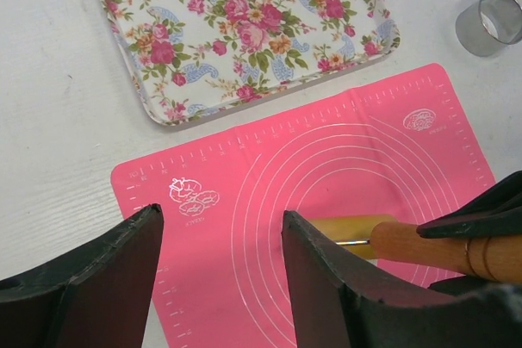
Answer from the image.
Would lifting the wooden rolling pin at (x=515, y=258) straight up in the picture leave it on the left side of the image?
no
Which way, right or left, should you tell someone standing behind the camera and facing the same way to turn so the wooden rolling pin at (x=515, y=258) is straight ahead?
right
